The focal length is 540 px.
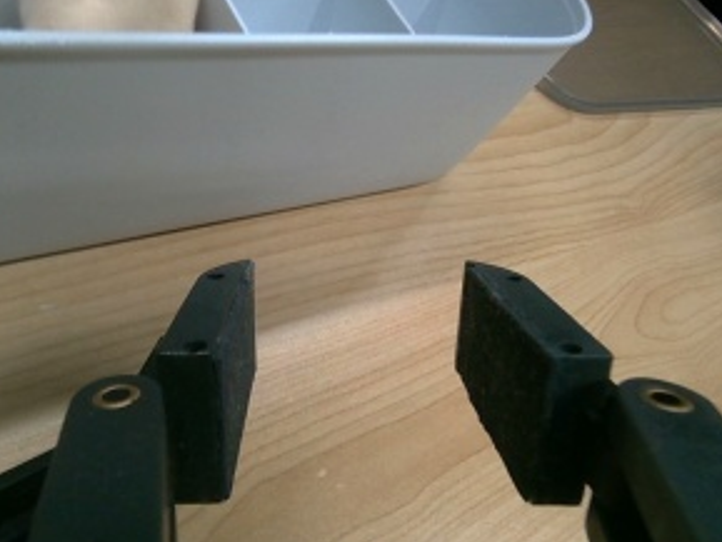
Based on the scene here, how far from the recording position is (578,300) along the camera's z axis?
23.9 cm

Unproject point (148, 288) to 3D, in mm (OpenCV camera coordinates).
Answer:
(-62, 5, 154)

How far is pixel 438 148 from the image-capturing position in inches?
7.95

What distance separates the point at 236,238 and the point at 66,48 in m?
0.10

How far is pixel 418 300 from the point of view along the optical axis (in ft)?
0.65

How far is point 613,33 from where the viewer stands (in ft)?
1.36

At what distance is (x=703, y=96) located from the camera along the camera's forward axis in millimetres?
425

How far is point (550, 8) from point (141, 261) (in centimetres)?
16.8

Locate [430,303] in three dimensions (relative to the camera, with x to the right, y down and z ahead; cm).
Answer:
(2.5, 1.2, 20.1)

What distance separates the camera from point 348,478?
0.15 metres

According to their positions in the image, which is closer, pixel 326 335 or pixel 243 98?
pixel 243 98

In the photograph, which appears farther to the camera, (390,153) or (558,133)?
(558,133)

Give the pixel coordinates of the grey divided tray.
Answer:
[156,138]

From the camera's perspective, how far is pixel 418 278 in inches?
8.05

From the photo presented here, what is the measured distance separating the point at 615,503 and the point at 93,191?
12.1 cm

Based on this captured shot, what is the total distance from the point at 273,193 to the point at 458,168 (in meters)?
0.11

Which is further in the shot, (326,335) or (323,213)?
(323,213)

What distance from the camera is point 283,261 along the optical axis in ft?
0.59
